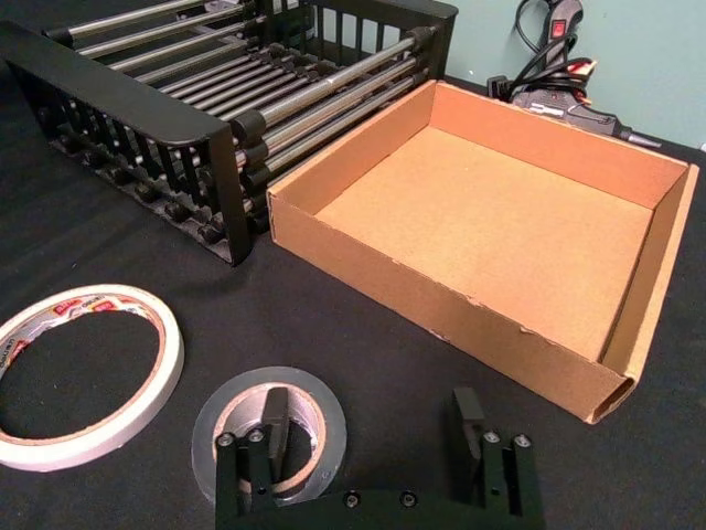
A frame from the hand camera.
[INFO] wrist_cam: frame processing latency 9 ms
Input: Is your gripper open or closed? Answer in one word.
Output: Open
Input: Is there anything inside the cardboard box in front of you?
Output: No, it's empty.
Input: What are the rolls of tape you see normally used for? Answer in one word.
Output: Sticking
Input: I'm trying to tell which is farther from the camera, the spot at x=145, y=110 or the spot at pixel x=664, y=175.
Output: The spot at pixel x=664, y=175.
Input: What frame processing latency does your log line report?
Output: The log line reports a frame processing latency of 9 ms.
